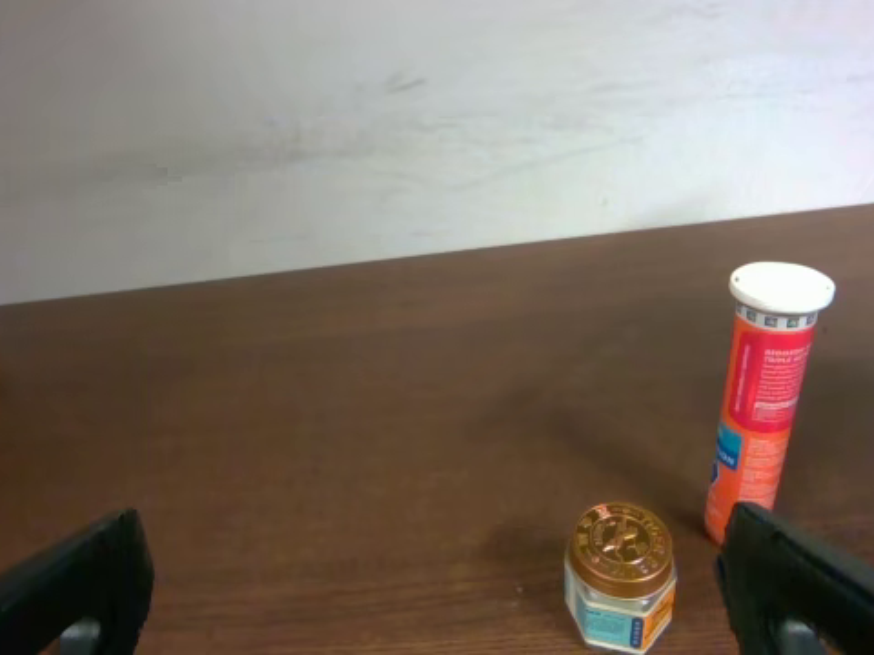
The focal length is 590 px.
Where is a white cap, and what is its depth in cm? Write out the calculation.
Position in the image: (776, 288)
Edge pixels: (731, 288), (834, 288)
Span in pixels = 834 - 731 = 103 px
True span ≈ 3.7 cm
Depth = focal length × true span / span in pixels = 590 × 3.7 / 103 = 21.2 cm
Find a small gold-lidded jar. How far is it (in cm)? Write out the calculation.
Position in the image: (618, 557)
Edge pixels: (565, 577), (674, 577)
Span in pixels = 674 - 565 = 109 px
True span ≈ 4.1 cm
Depth = focal length × true span / span in pixels = 590 × 4.1 / 109 = 22.2 cm
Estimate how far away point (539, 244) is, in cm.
62.3
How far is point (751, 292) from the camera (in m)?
0.218
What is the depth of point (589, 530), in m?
0.235
